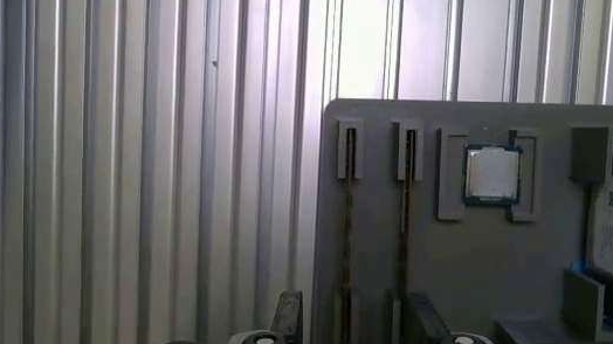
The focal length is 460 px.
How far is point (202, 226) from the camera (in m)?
0.31
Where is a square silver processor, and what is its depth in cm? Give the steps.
Pixel: (493, 166)
Edges: (491, 202), (493, 146)
Apparent span = √((493 - 491)² + (202 - 146)²) = 56 px
Actual span ≈ 3.5 cm
Depth = focal length × actual span / apparent span = 460 × 3.5 / 56 = 28.8 cm
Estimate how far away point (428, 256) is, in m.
0.30
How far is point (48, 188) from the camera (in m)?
0.31
